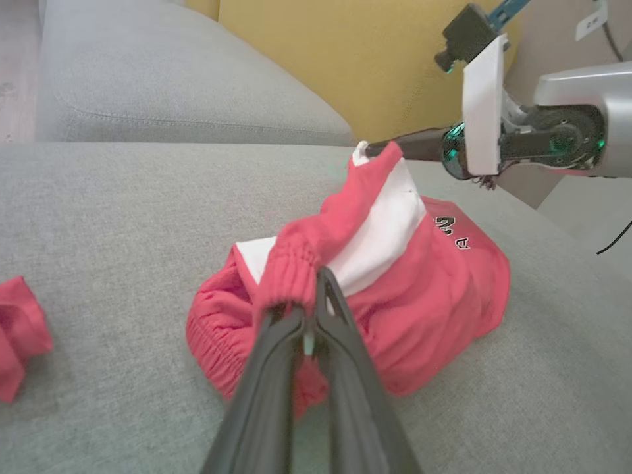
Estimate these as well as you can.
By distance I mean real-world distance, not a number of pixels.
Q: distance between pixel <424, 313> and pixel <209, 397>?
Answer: 4.0 inches.
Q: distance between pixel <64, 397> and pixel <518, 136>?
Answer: 11.9 inches.
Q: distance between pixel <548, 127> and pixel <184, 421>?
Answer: 11.3 inches.
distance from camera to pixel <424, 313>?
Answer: 5.2 inches.
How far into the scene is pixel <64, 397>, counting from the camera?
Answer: 4.8 inches.
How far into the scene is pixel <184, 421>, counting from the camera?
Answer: 5.1 inches.
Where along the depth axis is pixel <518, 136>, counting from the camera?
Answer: 9.1 inches.
